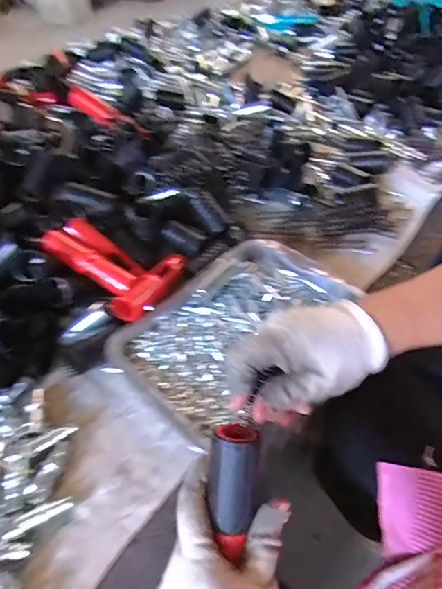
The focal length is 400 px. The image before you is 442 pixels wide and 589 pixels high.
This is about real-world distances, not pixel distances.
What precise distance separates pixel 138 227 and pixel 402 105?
23.66 inches

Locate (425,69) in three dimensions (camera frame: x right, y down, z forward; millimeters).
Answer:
(440, -485, 858)

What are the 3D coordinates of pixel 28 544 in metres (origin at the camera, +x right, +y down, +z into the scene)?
(-0.156, 0.204, 0.323)

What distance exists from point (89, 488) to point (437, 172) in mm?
666

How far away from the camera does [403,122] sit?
772 millimetres

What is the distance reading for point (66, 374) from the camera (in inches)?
17.31

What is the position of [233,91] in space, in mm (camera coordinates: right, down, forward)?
(27, -455, 890)

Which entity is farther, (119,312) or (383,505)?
(383,505)

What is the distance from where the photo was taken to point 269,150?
628 millimetres

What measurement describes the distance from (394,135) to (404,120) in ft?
0.241

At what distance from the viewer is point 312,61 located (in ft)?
3.402

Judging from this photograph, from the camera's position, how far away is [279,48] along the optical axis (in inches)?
44.59

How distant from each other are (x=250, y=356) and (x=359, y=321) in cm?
8.4

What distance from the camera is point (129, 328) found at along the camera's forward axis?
0.444 metres

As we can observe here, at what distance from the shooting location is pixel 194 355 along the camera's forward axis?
0.425 meters

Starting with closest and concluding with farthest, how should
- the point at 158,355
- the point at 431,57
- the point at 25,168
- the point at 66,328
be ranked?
the point at 158,355
the point at 66,328
the point at 25,168
the point at 431,57

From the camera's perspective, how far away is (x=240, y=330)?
446mm

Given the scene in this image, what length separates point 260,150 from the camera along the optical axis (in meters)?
0.625

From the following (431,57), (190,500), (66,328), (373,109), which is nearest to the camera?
(190,500)

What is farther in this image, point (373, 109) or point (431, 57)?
point (431, 57)

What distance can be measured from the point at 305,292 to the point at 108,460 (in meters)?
0.281

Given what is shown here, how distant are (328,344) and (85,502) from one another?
0.255 meters
